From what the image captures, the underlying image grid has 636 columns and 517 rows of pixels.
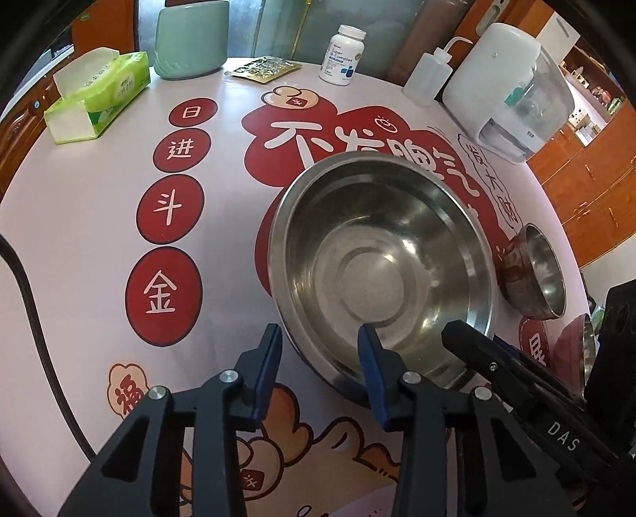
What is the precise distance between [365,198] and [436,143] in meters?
0.24

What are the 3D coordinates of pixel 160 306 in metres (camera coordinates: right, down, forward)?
(-0.096, 0.023, 0.128)

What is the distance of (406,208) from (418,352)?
4.08 inches

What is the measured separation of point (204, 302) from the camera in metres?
0.14

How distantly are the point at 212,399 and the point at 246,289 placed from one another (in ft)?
0.29

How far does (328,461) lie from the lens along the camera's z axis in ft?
0.38

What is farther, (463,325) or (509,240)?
(509,240)

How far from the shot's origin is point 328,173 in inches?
5.39

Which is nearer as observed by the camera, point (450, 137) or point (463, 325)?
point (463, 325)

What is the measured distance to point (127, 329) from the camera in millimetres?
115

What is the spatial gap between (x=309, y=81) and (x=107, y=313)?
14.55 inches

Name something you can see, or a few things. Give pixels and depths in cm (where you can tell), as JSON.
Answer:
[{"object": "medium steel bowl", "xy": [536, 271]}, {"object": "large steel bowl", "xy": [381, 271], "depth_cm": 17.7}, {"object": "pill bottle", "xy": [341, 55]}, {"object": "white appliance", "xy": [508, 92]}, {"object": "green tissue pack", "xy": [99, 95]}, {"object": "mint canister", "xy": [190, 35]}]

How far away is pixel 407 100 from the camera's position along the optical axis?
0.35m

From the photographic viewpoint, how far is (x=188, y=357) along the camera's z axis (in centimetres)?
12.2

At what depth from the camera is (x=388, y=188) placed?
6.41 inches

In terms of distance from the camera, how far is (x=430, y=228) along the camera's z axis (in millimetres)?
169

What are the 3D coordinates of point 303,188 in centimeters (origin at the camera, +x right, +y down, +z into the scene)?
(-0.7, -4.3, 12.5)

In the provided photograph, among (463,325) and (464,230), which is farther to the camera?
(464,230)
